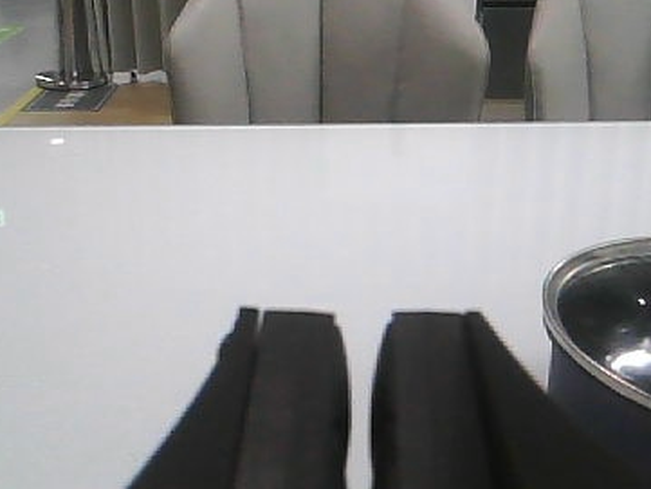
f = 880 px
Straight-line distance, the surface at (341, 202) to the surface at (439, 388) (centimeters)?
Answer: About 63.2 cm.
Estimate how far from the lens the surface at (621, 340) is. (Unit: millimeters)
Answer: Close to 361 mm.
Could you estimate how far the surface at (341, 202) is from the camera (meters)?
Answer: The depth is 0.727 m.
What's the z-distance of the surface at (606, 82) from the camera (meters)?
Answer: 1.349 m.
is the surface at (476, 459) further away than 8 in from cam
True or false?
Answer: False.
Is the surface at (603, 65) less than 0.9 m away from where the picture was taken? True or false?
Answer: False.
